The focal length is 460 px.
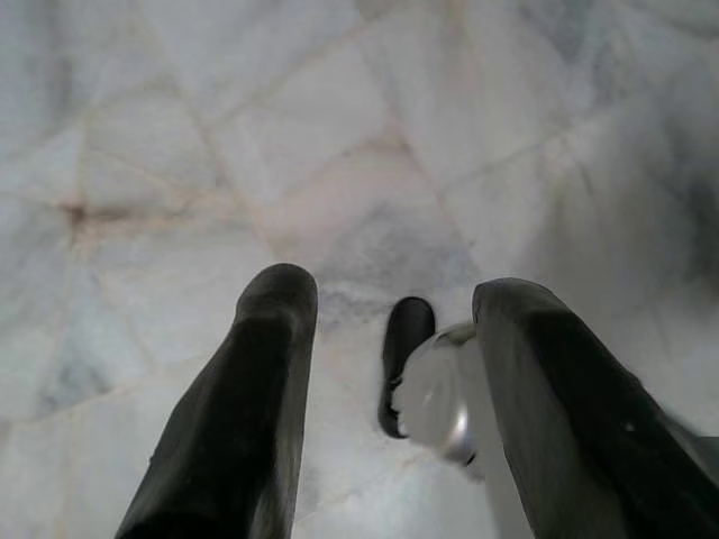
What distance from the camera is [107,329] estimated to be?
65.0 cm

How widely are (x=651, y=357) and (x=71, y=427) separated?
83.6 cm

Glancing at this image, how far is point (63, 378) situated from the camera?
648 mm

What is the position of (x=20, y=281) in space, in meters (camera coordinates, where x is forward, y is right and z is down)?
(0.654, -0.493, 0.016)

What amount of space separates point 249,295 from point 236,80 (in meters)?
0.66

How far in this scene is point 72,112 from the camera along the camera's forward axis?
26.07 inches

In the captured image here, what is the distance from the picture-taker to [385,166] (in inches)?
25.78

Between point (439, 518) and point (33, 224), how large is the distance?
718 mm

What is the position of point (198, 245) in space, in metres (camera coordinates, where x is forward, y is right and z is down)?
(0.653, -0.236, -0.035)

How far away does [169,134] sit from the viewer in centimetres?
66.0

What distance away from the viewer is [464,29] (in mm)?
662

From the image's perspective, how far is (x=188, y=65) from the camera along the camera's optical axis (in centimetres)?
66.3

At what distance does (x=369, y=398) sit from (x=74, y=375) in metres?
0.42

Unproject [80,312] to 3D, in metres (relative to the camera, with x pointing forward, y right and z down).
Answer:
(0.651, -0.405, 0.061)

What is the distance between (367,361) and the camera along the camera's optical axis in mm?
644

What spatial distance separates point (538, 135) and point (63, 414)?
0.79 meters

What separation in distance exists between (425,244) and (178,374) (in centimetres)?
39.7

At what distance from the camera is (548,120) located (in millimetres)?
658
